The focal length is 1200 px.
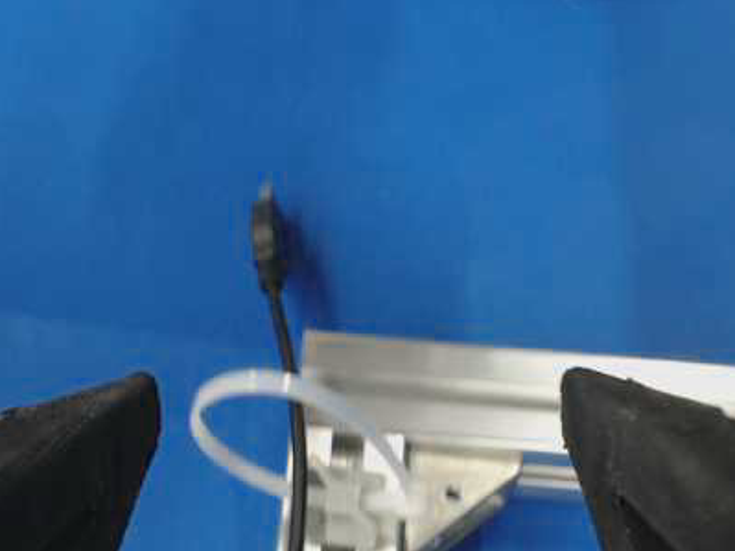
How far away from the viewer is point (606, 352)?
34.4 cm

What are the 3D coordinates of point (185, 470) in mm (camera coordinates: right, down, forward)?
(-49, 52, 316)

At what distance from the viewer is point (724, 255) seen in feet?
1.205

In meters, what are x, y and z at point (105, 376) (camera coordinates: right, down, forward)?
(-0.073, 0.028, 0.333)

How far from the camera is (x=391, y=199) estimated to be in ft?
1.232

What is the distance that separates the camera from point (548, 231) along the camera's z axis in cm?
37.1

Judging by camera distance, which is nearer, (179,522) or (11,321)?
(179,522)

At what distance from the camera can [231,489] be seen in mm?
314

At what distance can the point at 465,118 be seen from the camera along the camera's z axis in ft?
1.305

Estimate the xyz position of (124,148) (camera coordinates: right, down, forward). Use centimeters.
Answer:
(-7.8, -4.0, 38.5)

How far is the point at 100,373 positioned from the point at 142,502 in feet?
0.139

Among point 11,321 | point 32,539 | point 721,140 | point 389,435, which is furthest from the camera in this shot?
point 721,140

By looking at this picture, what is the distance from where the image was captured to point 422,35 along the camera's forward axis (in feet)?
1.381

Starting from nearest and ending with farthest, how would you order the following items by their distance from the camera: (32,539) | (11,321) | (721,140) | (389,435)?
(32,539) → (389,435) → (11,321) → (721,140)

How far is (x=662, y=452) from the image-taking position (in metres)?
0.116

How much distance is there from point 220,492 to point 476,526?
0.222 ft

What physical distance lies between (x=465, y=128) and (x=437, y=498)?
150 mm

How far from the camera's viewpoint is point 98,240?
362 mm

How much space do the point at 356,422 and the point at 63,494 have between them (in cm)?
12.3

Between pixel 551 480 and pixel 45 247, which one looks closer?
pixel 551 480

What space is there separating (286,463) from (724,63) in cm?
21.5

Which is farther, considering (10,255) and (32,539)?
(10,255)

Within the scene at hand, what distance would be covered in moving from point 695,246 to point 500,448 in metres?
0.115
